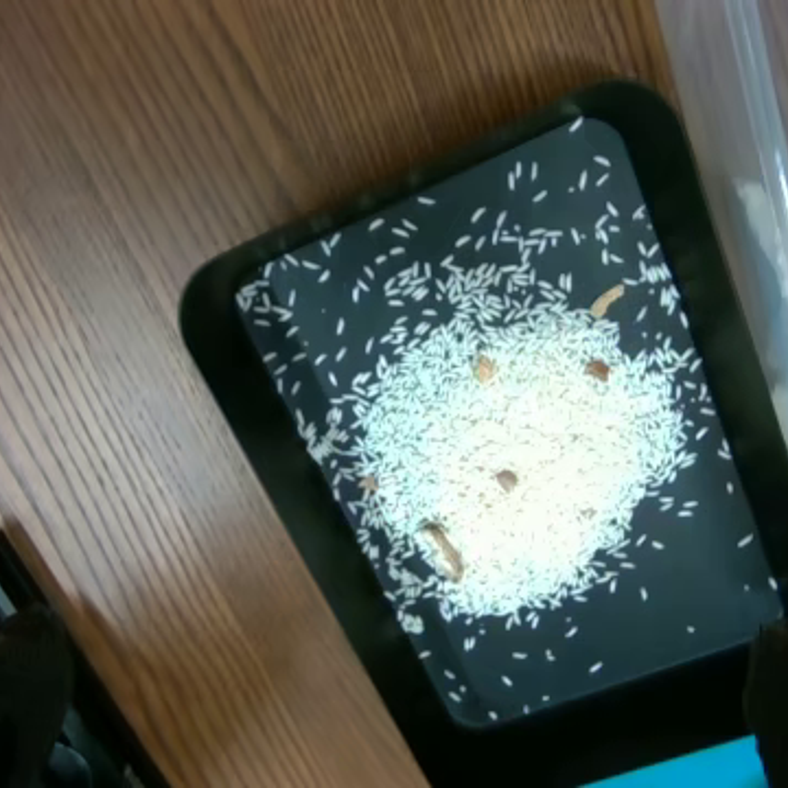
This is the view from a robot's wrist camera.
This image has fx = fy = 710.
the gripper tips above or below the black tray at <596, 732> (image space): above
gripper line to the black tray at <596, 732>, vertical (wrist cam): 21.8 cm down
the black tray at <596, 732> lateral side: right
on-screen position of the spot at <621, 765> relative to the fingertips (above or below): below
